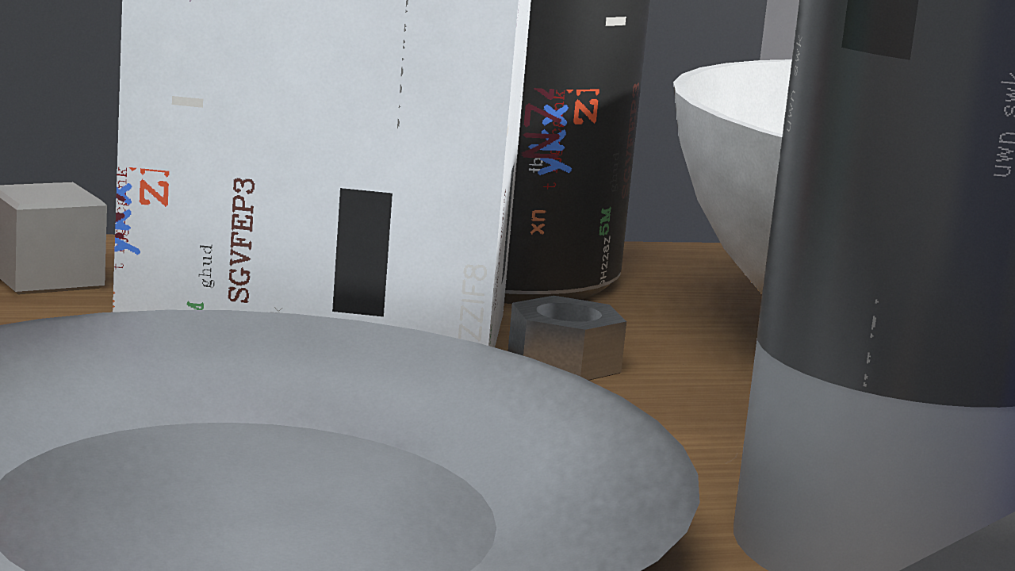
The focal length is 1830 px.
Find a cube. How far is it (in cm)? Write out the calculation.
Pixel: (51, 238)
Opposite edges: (53, 183), (53, 291)
Apparent size = 291 - 183 = 108 px
Actual size ≈ 3.0 cm
Depth = focal length × actual size / apparent size = 1830 × 3.0 / 108 = 50.8 cm
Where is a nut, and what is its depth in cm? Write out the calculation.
Pixel: (569, 335)
Opposite edges: (510, 328), (623, 346)
Apparent size = √((623 - 510)² + (346 - 328)²) = 114 px
Actual size ≈ 2.9 cm
Depth = focal length × actual size / apparent size = 1830 × 2.9 / 114 = 46.6 cm
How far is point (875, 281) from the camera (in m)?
0.32
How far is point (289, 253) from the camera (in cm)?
43.0
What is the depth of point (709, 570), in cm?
34.4
